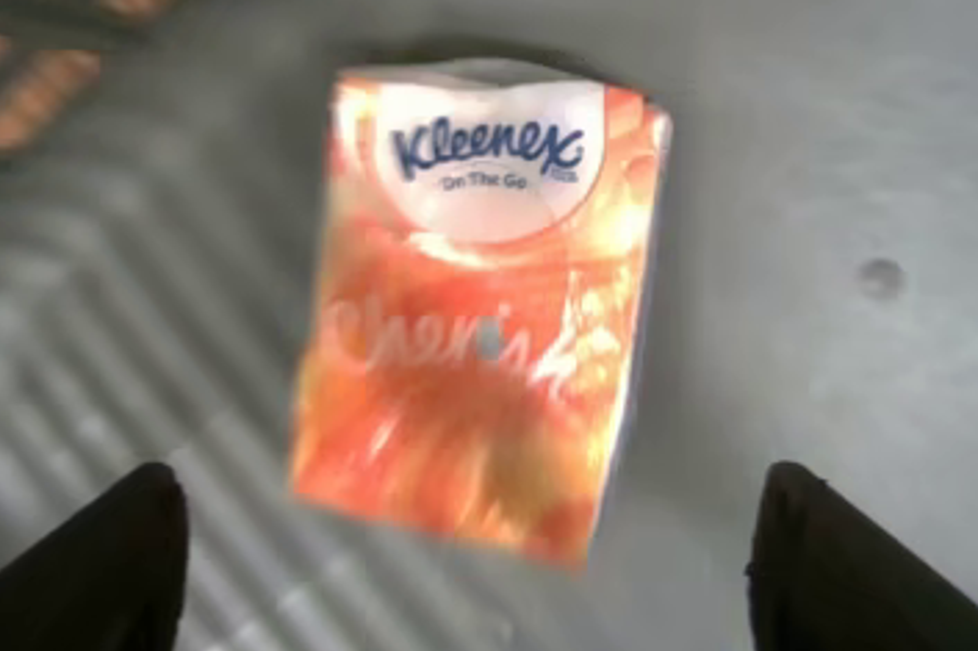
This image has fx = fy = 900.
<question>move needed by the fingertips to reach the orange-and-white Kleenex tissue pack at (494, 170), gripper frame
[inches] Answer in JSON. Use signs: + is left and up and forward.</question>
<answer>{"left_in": -0.3, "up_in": 0.5, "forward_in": 2.5}</answer>
